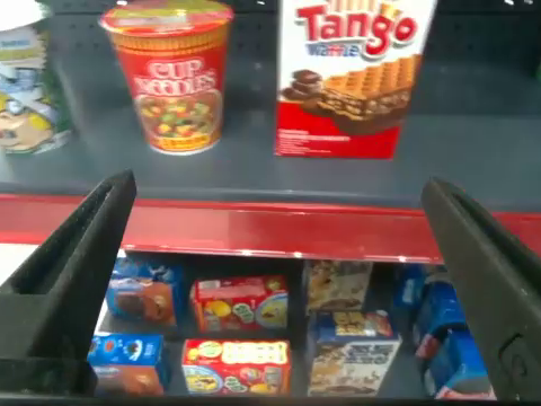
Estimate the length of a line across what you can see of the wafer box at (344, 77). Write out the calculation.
Actual size ≈ 9.7 cm
Endpoints: (279, 75), (415, 80)
Size in pixels = sqrt((415 - 279)^2 + (80 - 75)^2) = 136 px
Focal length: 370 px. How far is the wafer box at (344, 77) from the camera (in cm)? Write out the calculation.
Depth = focal length * actual size / size in pixels = 370 * 9.7 / 136 = 26.4 cm
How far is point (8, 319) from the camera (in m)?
0.071
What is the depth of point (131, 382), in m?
0.521
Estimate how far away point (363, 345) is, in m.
0.470
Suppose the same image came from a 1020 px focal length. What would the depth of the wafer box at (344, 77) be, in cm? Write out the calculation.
Depth = focal length * actual size / size in pixels = 1020 * 9.7 / 136 = 72.8 cm
